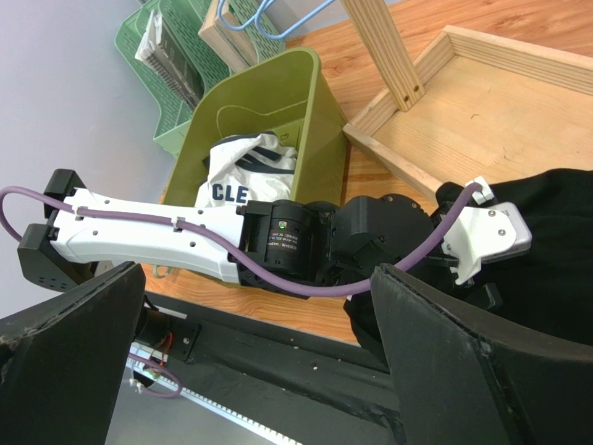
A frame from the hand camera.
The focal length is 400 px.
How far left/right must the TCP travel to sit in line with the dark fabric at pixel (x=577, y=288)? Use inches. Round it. right by 12
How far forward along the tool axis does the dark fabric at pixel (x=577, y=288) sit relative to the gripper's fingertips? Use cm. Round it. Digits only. 11
